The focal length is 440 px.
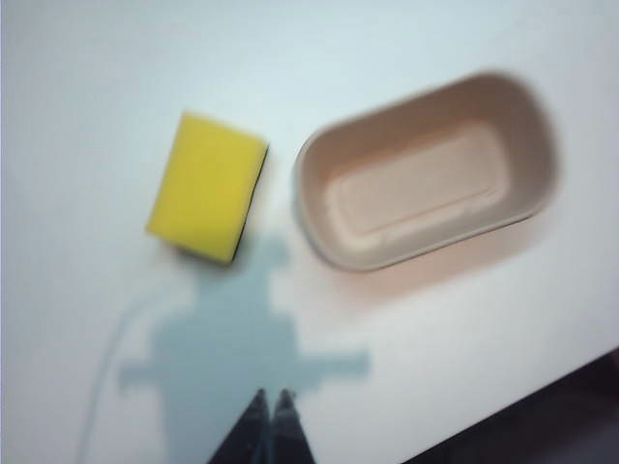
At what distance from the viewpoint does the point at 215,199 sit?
342 millimetres

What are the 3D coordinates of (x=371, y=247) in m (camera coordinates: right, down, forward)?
(0.045, 0.012, 0.363)

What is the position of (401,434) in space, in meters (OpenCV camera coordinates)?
(0.067, 0.160, 0.351)

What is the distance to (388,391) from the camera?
13.97 inches

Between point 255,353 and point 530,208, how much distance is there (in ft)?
0.786

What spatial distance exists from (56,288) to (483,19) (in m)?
0.424

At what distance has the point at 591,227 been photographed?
1.164 feet

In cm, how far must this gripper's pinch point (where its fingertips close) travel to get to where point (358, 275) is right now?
27.2

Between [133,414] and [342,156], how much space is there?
274 mm

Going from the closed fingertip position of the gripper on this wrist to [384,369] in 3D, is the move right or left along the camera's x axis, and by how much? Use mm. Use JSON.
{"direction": "right", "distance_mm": 63}

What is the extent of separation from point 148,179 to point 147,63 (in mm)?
101

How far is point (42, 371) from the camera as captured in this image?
37.3 cm

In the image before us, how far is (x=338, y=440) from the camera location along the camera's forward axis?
1.160ft

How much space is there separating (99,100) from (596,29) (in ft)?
1.384

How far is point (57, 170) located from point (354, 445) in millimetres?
341

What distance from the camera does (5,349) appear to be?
37.7 centimetres

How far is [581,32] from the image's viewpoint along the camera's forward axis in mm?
360

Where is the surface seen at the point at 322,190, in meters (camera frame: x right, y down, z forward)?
(0.004, -0.035, 0.364)

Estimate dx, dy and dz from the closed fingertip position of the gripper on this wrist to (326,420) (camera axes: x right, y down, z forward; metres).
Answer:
(0.016, 0.114, 0.261)

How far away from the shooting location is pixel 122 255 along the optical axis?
377 millimetres

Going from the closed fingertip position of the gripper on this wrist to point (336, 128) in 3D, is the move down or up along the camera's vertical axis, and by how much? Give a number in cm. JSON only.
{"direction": "up", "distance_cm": 11.5}

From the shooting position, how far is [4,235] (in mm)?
384
